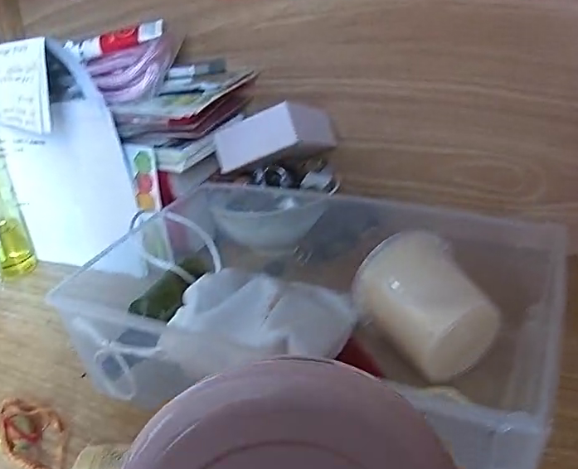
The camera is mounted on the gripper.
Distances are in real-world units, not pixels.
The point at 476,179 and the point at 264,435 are 0.37 m apart.
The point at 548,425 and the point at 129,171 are 0.34 m apart.
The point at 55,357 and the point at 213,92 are 0.23 m apart.
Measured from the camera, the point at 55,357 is 0.33 m away.
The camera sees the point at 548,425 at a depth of 0.15 m.
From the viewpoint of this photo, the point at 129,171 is 0.39 m away.
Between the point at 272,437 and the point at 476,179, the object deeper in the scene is the point at 476,179.
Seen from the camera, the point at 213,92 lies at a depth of 0.39 m.
